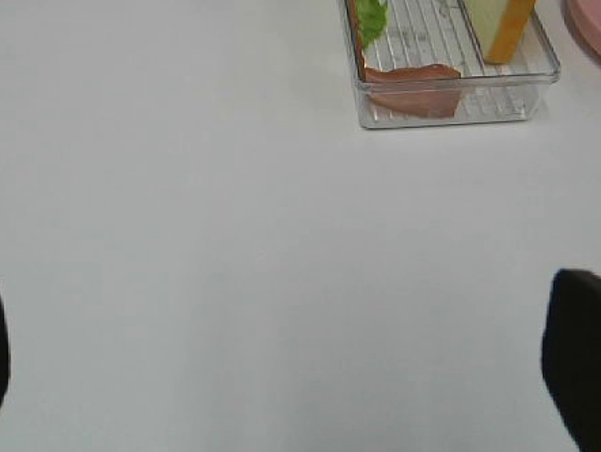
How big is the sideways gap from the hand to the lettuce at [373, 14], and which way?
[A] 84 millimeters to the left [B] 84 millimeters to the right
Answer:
[B] 84 millimeters to the right
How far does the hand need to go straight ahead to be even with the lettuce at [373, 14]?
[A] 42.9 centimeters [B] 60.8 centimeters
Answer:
[A] 42.9 centimeters
